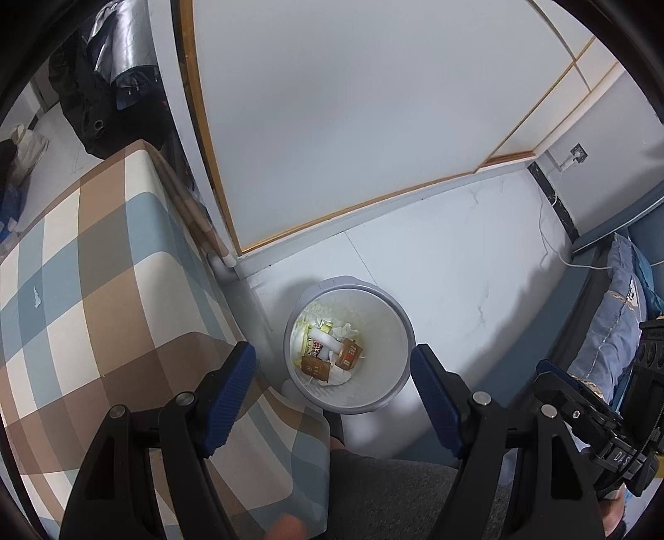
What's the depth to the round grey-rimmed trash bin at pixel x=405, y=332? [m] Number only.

0.389

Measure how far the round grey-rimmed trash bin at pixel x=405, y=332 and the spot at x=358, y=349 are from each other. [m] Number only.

0.172

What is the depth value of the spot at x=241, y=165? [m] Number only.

0.262

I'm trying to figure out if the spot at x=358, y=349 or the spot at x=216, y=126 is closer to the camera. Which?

spot at x=216, y=126

